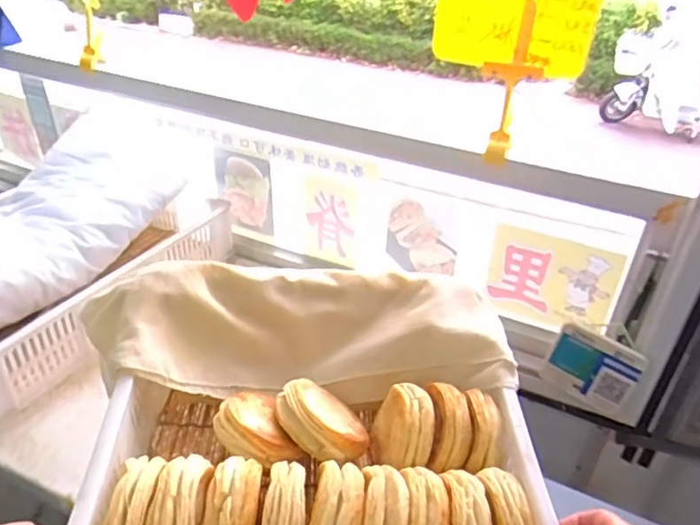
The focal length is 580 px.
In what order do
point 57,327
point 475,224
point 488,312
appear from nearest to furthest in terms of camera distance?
point 488,312
point 57,327
point 475,224

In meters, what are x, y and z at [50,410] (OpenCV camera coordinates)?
(-0.457, 0.228, 0.895)

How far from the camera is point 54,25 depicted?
146.4cm

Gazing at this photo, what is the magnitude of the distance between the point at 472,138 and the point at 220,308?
498 mm

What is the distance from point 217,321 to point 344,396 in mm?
176

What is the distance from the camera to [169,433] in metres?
0.666

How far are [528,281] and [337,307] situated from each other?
447 millimetres

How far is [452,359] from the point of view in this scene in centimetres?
66.5

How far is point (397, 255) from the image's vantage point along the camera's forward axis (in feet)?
3.703

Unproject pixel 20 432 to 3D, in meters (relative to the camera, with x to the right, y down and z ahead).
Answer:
(-0.481, 0.250, 0.855)

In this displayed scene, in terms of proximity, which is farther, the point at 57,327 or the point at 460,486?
the point at 57,327

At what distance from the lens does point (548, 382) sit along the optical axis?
1000 mm

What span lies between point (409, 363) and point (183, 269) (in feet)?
0.971

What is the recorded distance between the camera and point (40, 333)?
915mm

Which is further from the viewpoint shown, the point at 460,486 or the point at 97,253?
the point at 97,253

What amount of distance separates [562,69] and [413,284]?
0.417 m

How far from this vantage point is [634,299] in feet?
2.952

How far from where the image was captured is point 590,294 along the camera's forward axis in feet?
3.213

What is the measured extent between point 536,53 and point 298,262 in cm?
61.1

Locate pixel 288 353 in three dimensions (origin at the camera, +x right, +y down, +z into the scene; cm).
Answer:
(-7.3, 11.0, 69.8)

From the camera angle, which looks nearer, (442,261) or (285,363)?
(285,363)

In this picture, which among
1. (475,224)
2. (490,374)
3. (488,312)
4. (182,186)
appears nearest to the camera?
(490,374)

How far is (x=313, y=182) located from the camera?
3.826 ft
